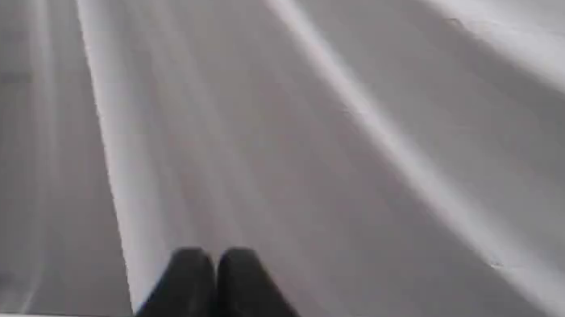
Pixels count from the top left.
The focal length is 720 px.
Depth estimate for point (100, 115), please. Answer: About 1465 millimeters.
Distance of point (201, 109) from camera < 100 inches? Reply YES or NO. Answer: YES
